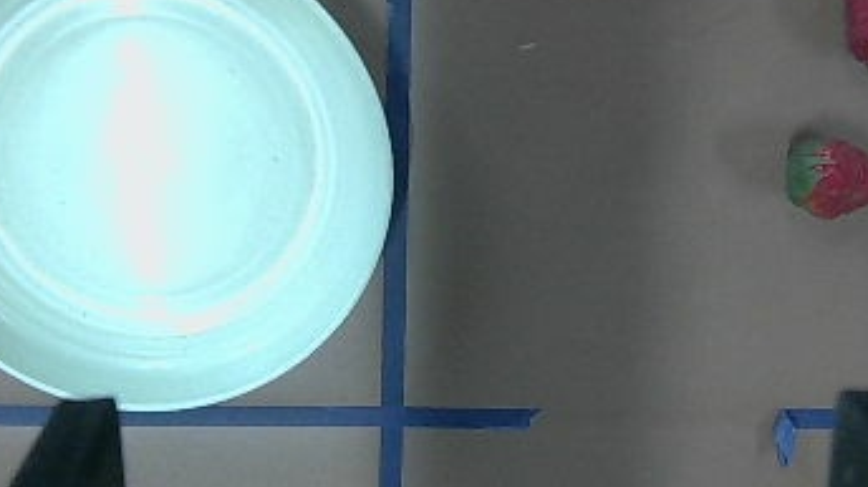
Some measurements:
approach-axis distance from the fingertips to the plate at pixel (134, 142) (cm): 31
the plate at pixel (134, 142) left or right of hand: left
